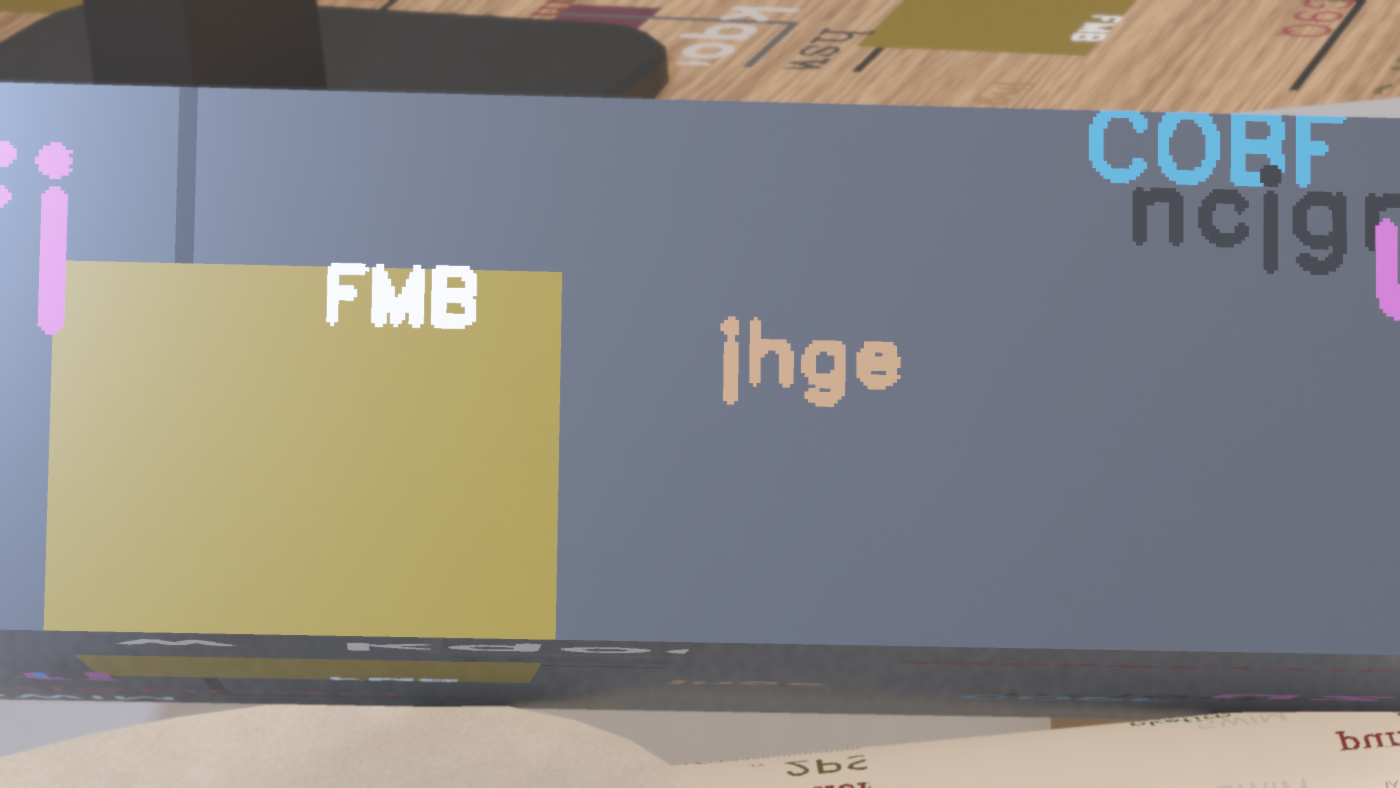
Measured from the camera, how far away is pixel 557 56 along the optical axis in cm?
108.7

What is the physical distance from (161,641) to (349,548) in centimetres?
2.7

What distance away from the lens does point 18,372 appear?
1.583 ft

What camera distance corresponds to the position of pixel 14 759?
2.142 ft

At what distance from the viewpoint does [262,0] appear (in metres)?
1.020

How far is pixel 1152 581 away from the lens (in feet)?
1.600

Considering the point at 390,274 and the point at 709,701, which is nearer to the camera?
the point at 390,274

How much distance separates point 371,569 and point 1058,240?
0.080 meters

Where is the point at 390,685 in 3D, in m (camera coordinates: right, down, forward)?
(-0.039, 0.036, 0.586)

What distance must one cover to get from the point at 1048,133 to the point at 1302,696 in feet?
0.380

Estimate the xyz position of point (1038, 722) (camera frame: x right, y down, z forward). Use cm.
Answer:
(5.5, 5.4, 76.3)

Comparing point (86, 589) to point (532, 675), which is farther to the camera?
point (532, 675)

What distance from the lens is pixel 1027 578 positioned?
1.597 feet

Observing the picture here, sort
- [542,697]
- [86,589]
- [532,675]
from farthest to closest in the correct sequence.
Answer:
[542,697] > [532,675] > [86,589]

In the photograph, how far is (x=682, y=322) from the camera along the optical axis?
487mm

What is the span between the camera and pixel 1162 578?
488 mm

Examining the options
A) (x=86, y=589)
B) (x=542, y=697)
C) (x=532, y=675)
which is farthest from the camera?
(x=542, y=697)

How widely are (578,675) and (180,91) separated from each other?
10.2 cm

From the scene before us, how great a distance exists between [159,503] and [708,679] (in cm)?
9.9

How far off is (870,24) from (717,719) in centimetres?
37.9

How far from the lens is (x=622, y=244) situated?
1.601 ft

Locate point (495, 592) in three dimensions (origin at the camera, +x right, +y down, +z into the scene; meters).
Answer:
(-0.021, 0.020, 0.483)

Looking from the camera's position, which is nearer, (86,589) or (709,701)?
(86,589)
